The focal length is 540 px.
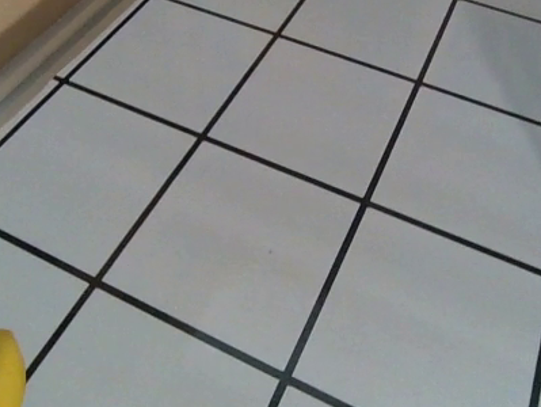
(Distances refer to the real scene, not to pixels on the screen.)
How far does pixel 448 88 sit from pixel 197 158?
163mm

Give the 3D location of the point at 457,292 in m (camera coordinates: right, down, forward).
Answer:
(0.089, 0.042, 0.258)

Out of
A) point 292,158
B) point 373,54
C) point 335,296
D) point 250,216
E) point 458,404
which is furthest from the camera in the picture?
point 373,54

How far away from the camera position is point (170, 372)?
23.6 cm

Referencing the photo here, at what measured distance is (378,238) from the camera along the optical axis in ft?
0.90

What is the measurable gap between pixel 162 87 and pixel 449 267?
196mm

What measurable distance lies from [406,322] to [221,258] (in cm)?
9.2

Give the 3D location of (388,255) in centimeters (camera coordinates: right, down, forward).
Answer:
(5.9, 2.6, 26.8)

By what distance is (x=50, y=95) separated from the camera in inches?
12.71

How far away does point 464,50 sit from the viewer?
35.1 cm

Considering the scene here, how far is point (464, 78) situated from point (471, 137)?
0.05m

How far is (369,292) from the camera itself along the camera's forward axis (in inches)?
10.11

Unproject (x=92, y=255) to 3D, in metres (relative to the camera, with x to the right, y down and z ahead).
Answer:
(-0.087, 0.025, 0.265)

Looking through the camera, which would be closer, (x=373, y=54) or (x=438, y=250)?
(x=438, y=250)

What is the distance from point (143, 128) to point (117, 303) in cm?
10.6

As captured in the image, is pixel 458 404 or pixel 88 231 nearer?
pixel 458 404

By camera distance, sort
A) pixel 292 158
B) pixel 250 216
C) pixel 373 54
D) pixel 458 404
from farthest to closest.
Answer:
pixel 373 54 → pixel 292 158 → pixel 250 216 → pixel 458 404

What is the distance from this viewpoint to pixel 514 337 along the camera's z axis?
246 mm

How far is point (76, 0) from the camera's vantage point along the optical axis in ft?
1.45

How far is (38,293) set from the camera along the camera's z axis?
0.25 m

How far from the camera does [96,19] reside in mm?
363

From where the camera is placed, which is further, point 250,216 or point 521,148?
point 521,148

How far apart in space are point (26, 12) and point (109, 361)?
291mm
